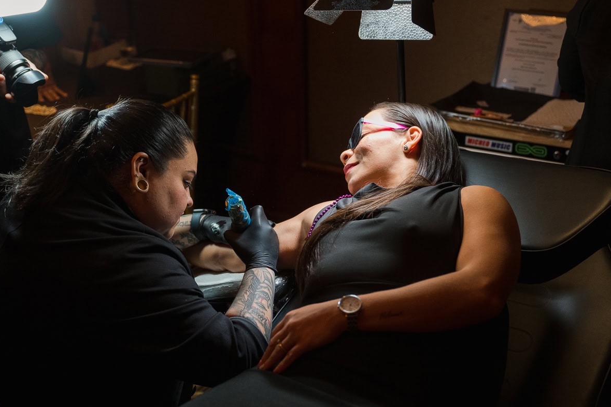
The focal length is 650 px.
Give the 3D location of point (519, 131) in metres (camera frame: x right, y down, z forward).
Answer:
(0.73, -0.25, 2.20)

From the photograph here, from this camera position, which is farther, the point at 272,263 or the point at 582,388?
the point at 272,263

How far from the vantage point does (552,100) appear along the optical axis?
2.39 meters

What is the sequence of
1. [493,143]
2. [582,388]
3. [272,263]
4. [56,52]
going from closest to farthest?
[582,388], [272,263], [493,143], [56,52]

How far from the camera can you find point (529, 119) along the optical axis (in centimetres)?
227

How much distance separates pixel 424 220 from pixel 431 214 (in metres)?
0.03

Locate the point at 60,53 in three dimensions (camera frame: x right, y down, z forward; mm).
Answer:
(-1114, -685, 2999)

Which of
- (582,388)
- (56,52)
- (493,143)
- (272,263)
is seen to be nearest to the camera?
(582,388)

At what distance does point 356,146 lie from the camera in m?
1.77

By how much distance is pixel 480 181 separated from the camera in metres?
1.72

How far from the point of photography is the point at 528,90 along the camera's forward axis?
99.7 inches

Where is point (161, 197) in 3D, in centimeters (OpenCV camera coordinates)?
(-30, -1, 137)

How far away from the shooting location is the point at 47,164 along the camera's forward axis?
1316mm

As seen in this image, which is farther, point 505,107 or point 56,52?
point 56,52

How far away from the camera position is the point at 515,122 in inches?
87.4

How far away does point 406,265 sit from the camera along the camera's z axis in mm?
1343

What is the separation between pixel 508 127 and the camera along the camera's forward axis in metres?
2.22

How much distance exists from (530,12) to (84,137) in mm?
1866

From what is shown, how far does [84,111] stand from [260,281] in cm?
55

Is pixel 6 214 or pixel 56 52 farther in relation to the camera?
pixel 56 52

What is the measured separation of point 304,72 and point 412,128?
140 centimetres

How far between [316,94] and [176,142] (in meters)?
1.78

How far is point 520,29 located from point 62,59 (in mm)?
2006
